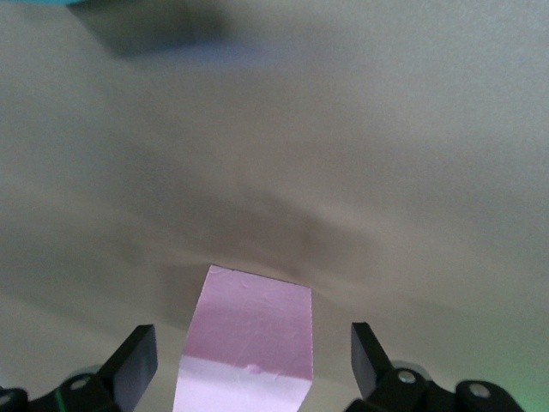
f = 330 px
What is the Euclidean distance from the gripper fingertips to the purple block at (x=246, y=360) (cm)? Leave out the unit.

1.8

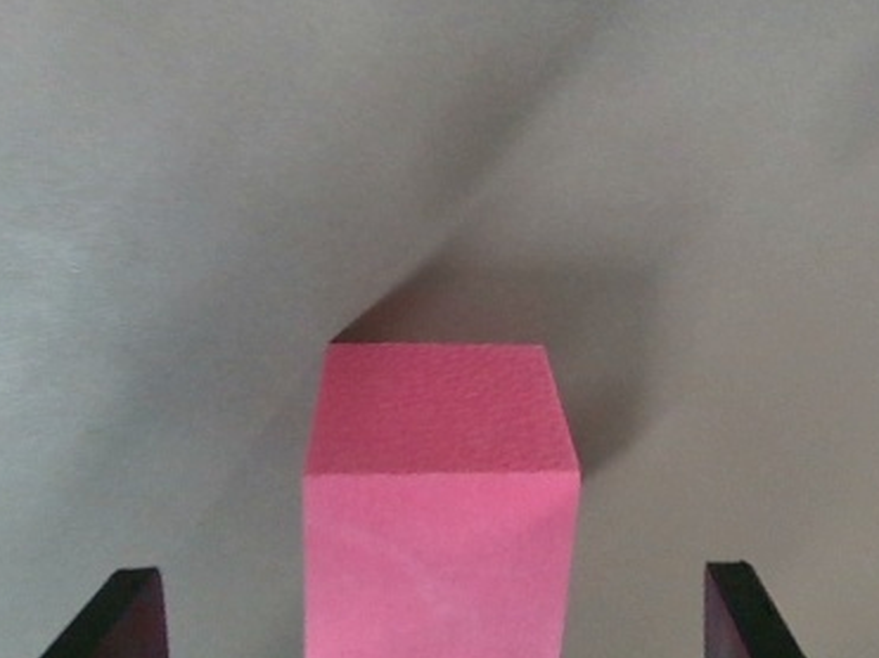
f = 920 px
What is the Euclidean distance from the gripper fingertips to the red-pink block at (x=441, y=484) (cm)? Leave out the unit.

2.7

